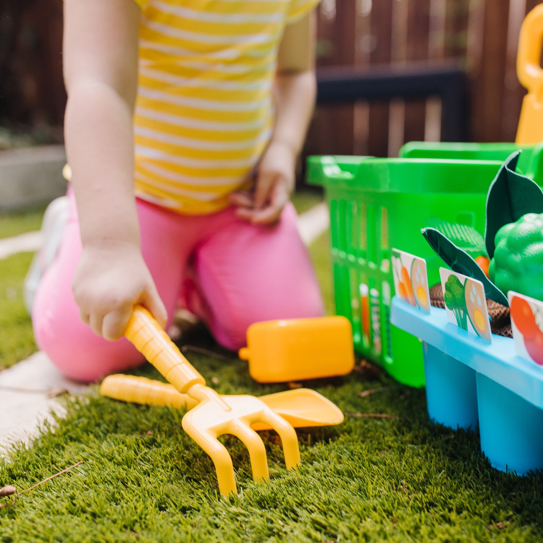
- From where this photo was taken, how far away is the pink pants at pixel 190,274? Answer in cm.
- Maybe 88.7 centimeters.
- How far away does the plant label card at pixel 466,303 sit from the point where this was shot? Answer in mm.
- Roughly 510 millimeters from the viewpoint.
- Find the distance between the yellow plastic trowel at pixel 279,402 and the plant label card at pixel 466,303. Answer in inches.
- My estimate is 7.2 inches.
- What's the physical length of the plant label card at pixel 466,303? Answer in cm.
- 5.5 centimeters end to end.
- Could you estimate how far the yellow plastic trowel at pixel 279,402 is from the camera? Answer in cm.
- Roughly 62.7 centimeters from the viewpoint.
